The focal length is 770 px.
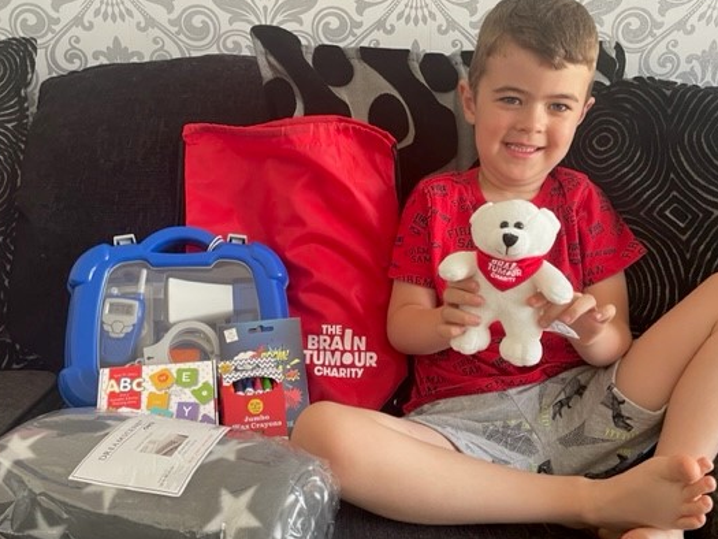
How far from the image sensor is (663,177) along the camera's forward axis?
1.08 m

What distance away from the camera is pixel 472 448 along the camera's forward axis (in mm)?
983

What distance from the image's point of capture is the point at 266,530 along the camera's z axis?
2.35 ft

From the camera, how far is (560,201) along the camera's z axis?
110 cm

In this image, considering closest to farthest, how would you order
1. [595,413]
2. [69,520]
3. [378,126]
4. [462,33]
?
[69,520] → [595,413] → [378,126] → [462,33]

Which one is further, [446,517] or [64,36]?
[64,36]

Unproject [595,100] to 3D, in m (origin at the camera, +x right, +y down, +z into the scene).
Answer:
(0.35, -0.25, 1.14)

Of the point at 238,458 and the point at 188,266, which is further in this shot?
the point at 188,266

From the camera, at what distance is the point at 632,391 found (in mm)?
981

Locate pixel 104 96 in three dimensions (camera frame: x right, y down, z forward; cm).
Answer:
(-41, -28, 125)

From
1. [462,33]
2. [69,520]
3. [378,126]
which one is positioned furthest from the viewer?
[462,33]

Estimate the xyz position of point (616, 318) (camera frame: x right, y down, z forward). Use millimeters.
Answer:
(355, 67, 1053)

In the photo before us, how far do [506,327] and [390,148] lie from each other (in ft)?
1.29

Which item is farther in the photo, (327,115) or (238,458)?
(327,115)

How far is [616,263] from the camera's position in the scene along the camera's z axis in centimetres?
107

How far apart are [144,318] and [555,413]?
60 cm

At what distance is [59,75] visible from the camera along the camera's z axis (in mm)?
1364

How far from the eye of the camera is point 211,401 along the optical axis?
3.41 ft

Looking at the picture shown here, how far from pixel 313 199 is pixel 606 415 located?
513 mm

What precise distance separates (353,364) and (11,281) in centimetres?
57

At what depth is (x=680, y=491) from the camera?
803 millimetres

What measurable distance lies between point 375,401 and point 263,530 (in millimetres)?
419

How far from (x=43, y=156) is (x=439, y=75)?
2.09ft
